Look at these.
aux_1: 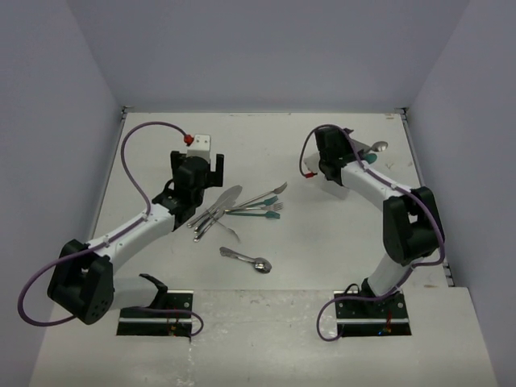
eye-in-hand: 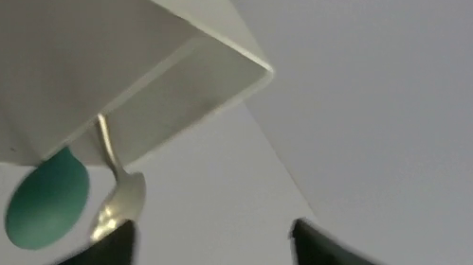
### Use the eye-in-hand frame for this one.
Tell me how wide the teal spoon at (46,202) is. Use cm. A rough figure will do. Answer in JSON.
{"estimate_cm": 4}

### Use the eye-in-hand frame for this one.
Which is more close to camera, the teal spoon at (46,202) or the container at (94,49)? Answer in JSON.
{"estimate": "container"}

